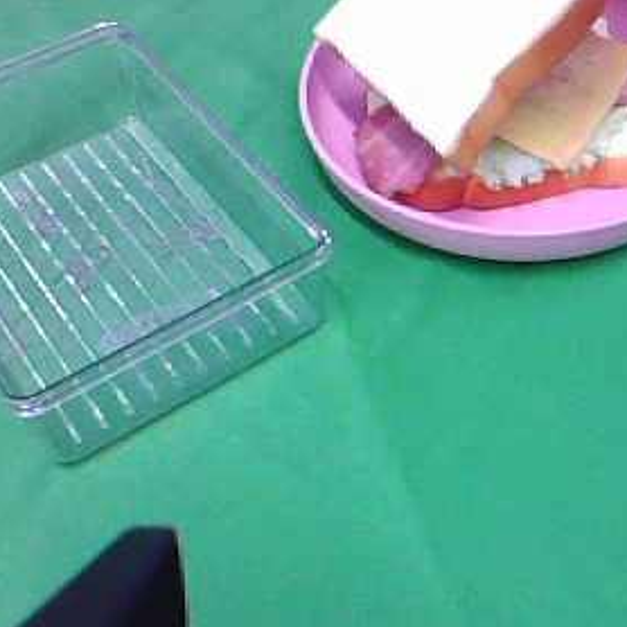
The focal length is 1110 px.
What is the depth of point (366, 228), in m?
0.507
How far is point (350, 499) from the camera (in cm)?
41.5
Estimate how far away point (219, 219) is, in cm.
51.2
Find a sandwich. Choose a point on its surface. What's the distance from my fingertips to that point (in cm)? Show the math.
Where the fingertips would meet: pixel (418, 599), depth ~ 12.1 cm
Sandwich: pixel (506, 98), depth ~ 45.0 cm
Ahead = object depth - fingertip depth = 45.0 - 12.1 = 32.9 cm
Right of the fingertips ~ 3.5 cm
Down from the fingertips ~ -11.6 cm
Total distance = sqrt(ahead**2 + right**2 + down**2) = sqrt(32.9**2 + 3.5**2 + (-11.6)**2) = 35.1 cm
